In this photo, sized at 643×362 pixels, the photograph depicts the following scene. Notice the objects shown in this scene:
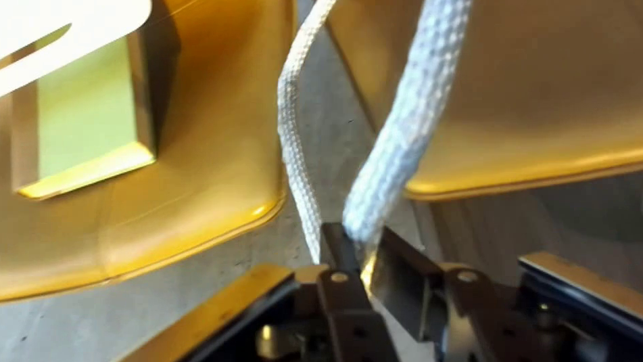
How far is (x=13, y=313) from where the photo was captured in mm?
594

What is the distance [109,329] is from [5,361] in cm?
13.6

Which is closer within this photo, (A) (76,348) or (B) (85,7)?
(B) (85,7)

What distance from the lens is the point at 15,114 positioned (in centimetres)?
45.0

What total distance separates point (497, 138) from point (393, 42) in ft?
0.390

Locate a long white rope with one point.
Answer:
[416, 105]

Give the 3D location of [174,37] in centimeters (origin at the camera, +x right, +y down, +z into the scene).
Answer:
(-14.7, -14.3, 49.2)

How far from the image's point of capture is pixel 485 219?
24.09 inches

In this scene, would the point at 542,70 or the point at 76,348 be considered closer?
the point at 542,70

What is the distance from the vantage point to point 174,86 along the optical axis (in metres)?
0.460

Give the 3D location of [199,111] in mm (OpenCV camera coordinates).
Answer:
(-104, -59, 420)

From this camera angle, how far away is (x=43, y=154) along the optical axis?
42.5 cm

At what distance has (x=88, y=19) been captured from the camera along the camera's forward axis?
37.3 cm

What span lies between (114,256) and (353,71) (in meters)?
0.245

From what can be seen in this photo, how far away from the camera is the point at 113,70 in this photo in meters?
0.422

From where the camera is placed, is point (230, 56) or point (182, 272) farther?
point (182, 272)

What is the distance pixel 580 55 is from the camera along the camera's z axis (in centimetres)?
35.3

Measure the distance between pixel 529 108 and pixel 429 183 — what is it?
0.084 meters
